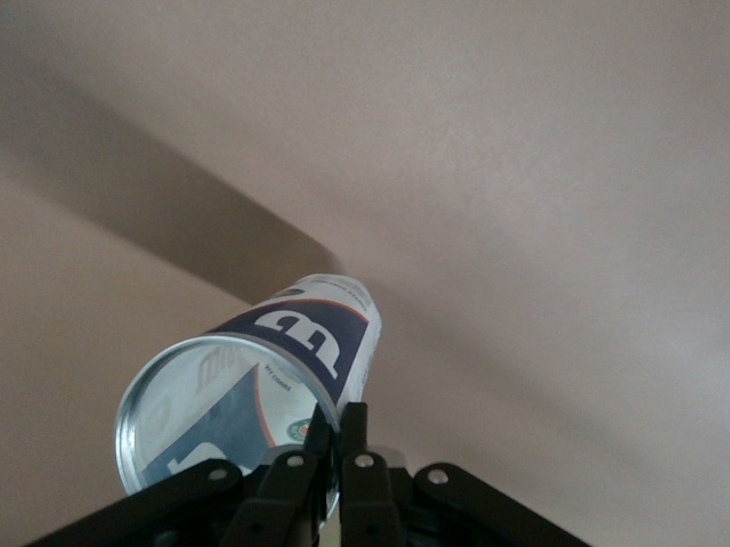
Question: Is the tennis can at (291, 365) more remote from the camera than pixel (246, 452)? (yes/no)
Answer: No

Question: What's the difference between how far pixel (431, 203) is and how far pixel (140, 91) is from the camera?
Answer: 7.5 cm

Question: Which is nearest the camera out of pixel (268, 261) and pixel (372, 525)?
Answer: Pixel (372, 525)

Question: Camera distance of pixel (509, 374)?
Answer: 46.8 cm

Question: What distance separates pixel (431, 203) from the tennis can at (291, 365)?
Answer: 24.1 cm

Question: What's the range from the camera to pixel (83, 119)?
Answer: 28.1 cm

